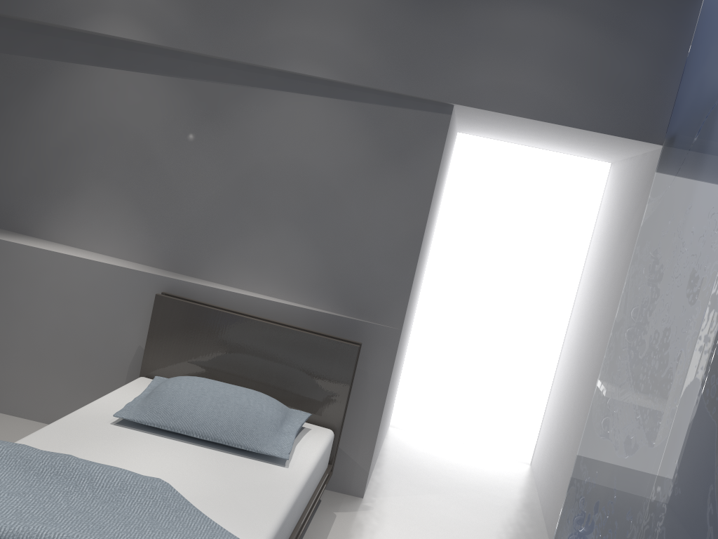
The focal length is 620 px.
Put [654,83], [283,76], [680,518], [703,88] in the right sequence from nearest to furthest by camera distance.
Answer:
1. [680,518]
2. [703,88]
3. [654,83]
4. [283,76]

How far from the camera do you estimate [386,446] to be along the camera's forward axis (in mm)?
3886

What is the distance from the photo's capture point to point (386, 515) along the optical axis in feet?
10.0

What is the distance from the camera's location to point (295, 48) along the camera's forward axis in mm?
2951

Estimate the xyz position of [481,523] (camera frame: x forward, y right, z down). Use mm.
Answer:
(3187, 627, 1299)

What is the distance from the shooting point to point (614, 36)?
2.75 metres

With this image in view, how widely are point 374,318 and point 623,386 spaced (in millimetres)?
1163

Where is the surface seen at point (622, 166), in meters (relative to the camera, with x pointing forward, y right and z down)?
(3.52, 1.49, -0.58)

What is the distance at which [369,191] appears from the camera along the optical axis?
301 centimetres

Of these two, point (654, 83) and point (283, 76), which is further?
point (283, 76)

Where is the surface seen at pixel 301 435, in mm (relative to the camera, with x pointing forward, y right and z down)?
(2739, -252, 730)

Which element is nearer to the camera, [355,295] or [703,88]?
[703,88]

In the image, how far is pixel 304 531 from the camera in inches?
109

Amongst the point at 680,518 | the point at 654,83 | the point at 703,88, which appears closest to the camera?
the point at 680,518

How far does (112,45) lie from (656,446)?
3.03m

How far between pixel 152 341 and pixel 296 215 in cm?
93

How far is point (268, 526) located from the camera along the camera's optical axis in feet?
6.57

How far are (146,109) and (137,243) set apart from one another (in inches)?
26.9

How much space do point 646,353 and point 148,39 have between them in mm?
2648

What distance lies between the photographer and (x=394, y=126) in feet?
9.72

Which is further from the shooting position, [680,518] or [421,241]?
[421,241]

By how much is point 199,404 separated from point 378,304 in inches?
39.1

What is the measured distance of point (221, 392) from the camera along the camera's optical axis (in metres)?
2.61
